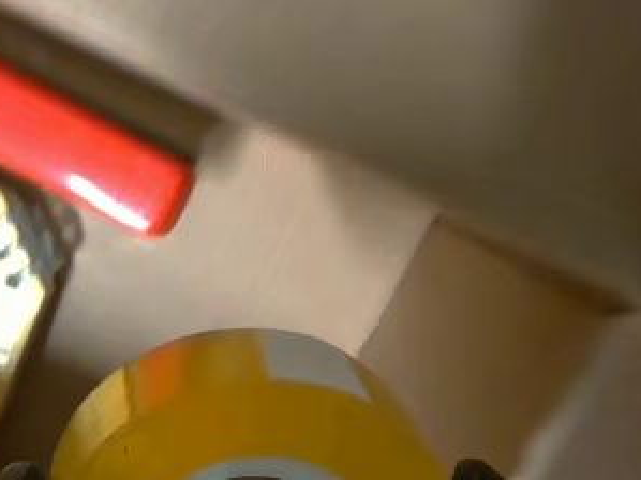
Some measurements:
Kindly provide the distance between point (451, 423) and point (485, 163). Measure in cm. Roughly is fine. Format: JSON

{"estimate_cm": 6}

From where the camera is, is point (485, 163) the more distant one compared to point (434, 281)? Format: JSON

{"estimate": false}

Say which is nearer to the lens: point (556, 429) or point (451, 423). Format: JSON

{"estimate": "point (556, 429)"}

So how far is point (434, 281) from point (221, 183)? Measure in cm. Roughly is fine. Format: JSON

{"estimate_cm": 7}

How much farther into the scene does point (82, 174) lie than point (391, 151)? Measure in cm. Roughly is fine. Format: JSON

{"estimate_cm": 5}

